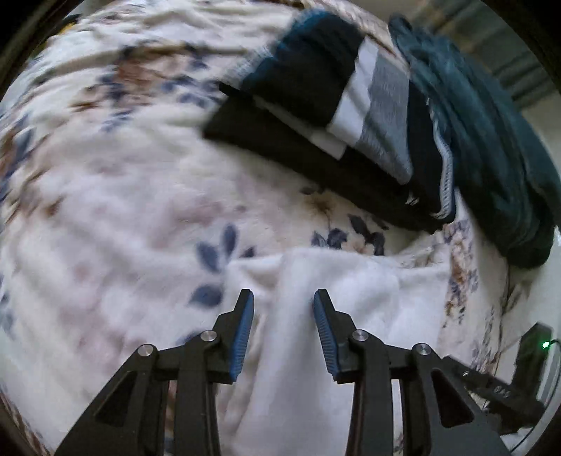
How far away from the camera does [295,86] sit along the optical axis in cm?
14.5

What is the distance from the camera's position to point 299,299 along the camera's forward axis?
0.136 m

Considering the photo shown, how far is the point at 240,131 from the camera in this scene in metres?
0.174

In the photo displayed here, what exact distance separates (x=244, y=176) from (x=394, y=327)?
0.624 feet

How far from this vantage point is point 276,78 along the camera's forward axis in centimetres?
14.1

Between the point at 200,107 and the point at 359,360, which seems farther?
the point at 200,107

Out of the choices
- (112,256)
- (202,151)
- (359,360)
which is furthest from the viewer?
(202,151)

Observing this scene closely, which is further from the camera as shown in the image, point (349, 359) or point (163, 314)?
point (163, 314)

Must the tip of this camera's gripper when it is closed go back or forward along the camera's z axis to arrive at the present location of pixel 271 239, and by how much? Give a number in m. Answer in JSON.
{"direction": "forward", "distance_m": 0.046}

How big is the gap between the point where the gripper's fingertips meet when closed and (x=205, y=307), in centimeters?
5.8

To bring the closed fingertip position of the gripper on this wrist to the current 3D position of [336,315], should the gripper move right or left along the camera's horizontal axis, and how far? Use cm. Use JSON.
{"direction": "right", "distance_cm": 2.6}

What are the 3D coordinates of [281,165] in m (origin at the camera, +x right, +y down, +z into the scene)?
(-0.001, -0.066, 0.198)

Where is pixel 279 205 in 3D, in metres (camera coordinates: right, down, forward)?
(-0.002, -0.027, 0.188)

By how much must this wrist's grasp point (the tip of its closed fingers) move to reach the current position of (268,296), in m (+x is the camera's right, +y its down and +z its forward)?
(-0.010, 0.007, 0.017)

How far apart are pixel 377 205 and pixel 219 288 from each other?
0.178 m

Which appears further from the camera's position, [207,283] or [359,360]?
[207,283]

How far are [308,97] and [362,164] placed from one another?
0.080 metres

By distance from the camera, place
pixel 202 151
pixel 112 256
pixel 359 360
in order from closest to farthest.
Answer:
pixel 359 360 → pixel 112 256 → pixel 202 151

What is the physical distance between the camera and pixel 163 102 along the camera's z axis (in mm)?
161

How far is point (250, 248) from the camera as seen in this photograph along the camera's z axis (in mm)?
168

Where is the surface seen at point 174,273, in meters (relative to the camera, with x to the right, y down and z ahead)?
(-0.077, 0.027, 0.140)

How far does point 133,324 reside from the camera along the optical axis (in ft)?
0.386

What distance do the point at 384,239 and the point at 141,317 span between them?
0.805ft

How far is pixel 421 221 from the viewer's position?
0.220 meters

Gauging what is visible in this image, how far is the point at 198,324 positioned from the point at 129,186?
0.119m

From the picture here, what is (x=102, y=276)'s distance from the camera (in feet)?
0.380

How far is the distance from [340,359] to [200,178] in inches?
6.22
